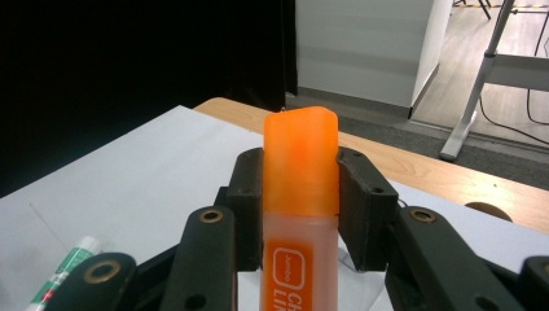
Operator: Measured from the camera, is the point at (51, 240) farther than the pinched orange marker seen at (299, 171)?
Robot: Yes
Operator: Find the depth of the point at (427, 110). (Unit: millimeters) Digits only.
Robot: 1652
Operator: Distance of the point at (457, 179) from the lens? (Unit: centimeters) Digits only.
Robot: 37.3
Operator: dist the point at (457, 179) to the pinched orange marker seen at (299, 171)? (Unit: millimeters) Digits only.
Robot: 369
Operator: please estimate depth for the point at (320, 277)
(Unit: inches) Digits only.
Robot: 3.5
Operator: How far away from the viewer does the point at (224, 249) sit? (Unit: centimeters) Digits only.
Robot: 6.0
